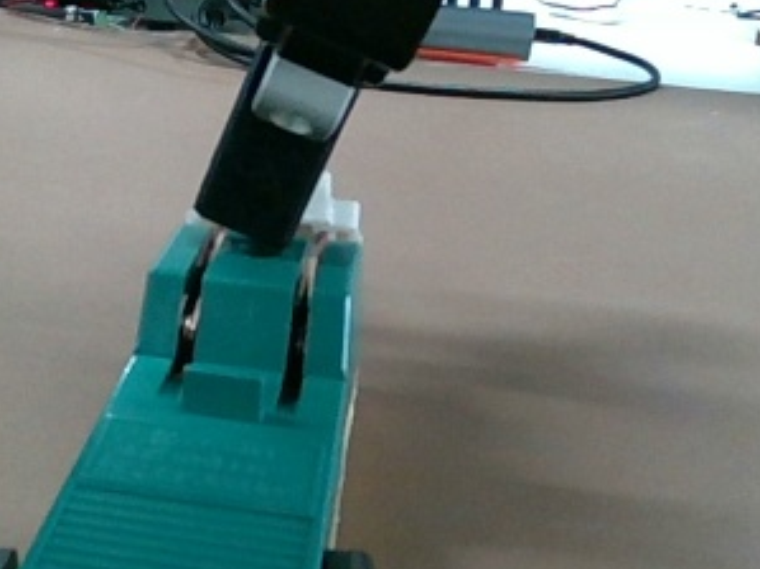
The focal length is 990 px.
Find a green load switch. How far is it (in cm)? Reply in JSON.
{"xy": [191, 539], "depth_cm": 15.1}
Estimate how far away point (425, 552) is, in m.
0.197
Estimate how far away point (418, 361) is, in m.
0.267
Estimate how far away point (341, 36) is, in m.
0.184
